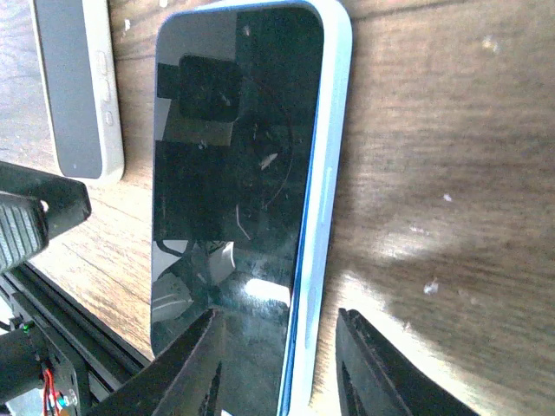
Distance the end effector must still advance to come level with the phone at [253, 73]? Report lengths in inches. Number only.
1.5
